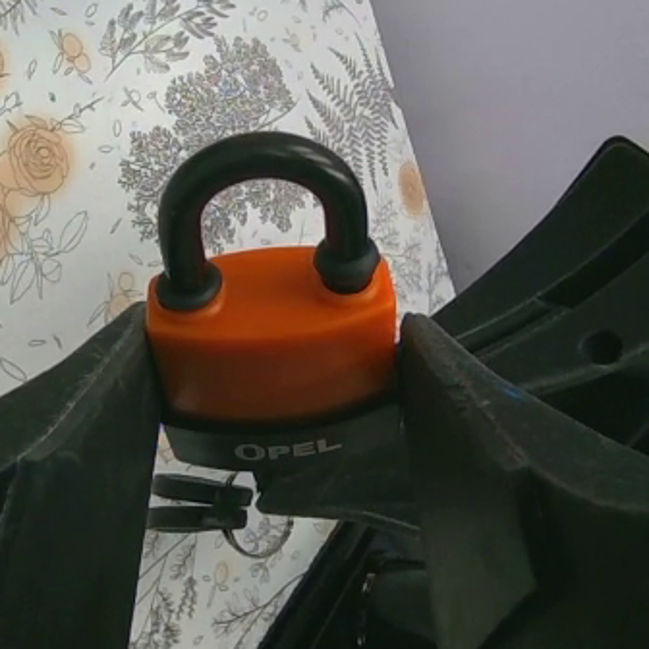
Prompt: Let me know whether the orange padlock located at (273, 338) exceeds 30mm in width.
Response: Yes.

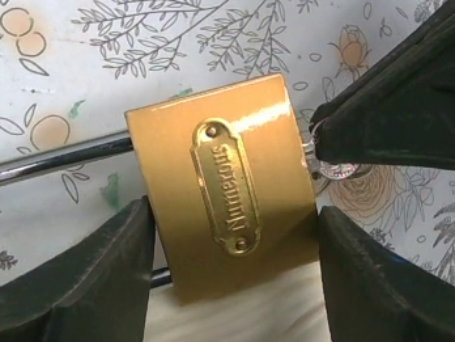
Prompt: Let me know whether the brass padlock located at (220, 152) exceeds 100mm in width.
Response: No.

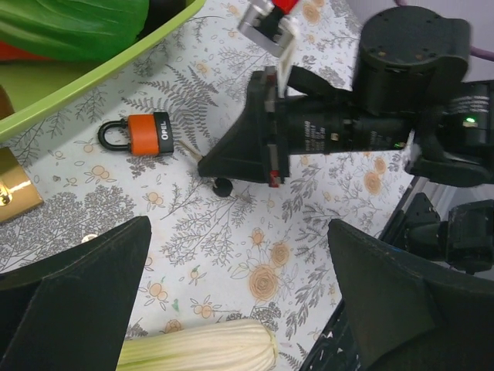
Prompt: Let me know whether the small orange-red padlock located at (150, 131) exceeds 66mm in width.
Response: No.

